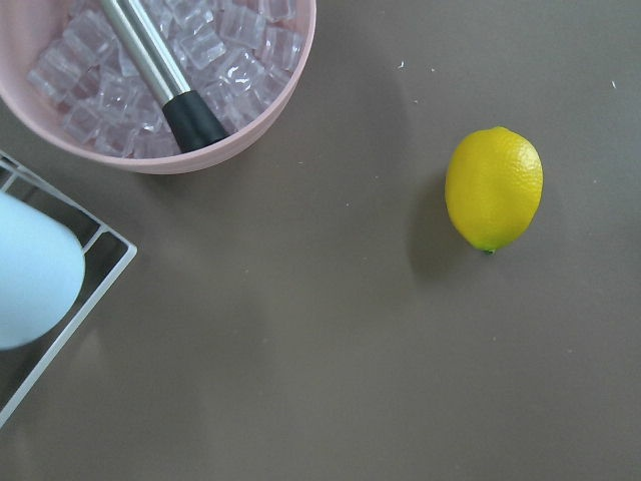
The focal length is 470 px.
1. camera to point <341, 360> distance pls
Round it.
31 cm
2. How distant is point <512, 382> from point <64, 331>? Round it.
30 cm
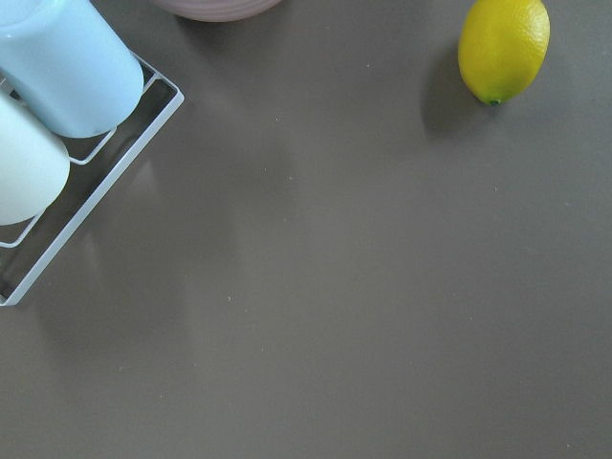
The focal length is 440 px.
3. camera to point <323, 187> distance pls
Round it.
37 cm
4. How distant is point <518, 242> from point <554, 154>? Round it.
8 cm
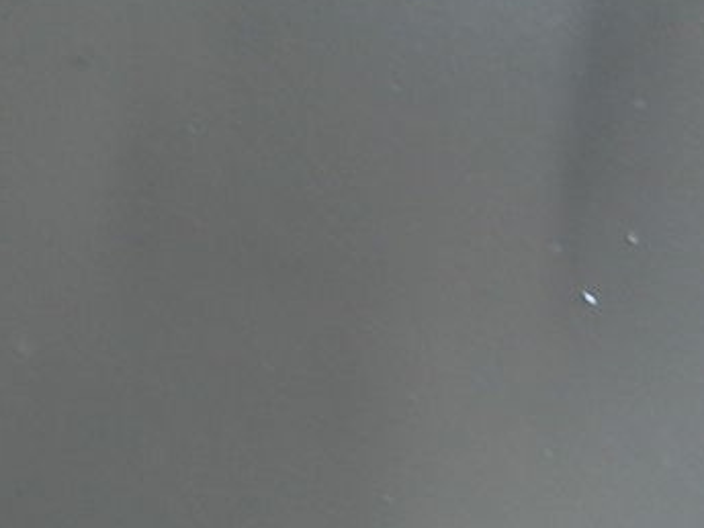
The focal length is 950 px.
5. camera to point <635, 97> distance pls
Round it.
30 cm
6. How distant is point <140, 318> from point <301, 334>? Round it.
5 cm
